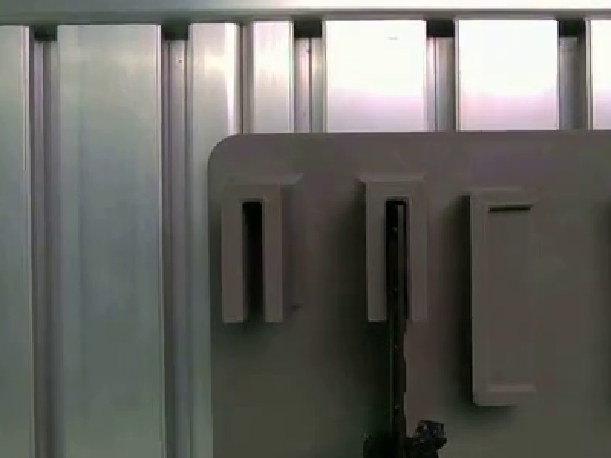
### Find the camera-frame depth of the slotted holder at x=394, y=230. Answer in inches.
Roughly 6.1 inches

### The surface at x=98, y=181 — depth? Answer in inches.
Roughly 7.3 inches

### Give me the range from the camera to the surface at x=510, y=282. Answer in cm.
Roughly 16.3 centimeters

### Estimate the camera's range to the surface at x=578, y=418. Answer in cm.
Roughly 17.2 centimeters

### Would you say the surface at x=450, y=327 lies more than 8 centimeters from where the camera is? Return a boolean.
True

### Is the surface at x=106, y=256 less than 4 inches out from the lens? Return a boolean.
False

